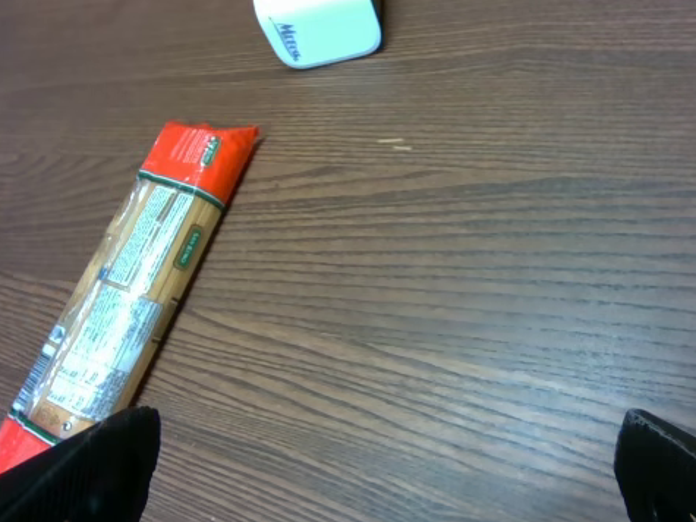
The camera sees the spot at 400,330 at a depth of 0.28 m.
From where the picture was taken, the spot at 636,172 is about 0.26 m away.
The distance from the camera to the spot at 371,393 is 0.27 m.
